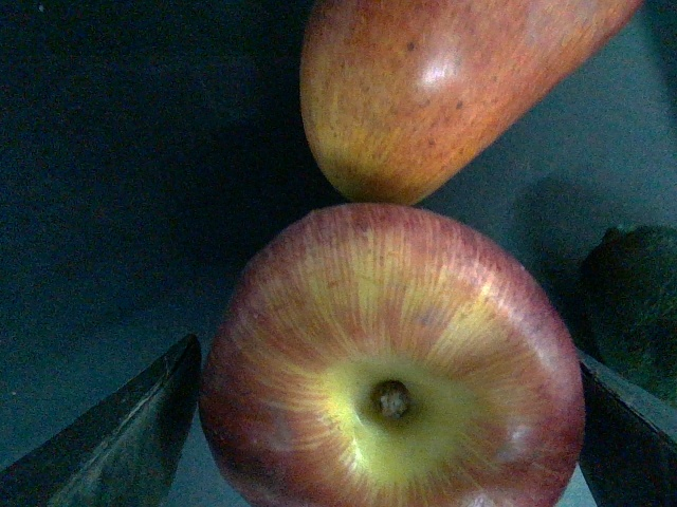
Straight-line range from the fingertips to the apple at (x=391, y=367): 3 centimetres.
